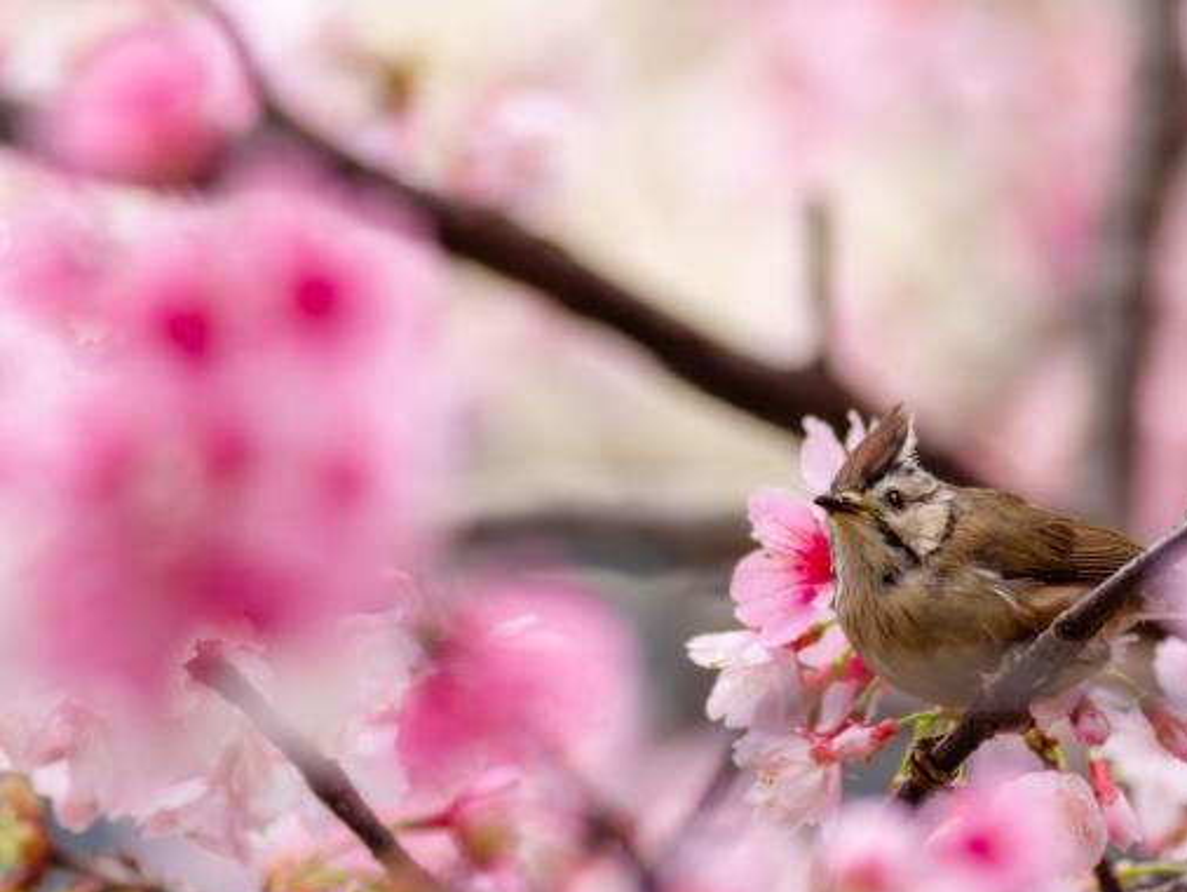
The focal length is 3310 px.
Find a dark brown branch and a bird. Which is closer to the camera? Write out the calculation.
Dark brown branch: pixel (381, 850), depth ≈ 85.5 cm
Bird: pixel (953, 569), depth ≈ 99.6 cm
Depths: 85.5 < 99.6
Closer: dark brown branch
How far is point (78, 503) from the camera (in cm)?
64.4
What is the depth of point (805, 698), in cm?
87.1
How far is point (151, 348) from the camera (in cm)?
67.6
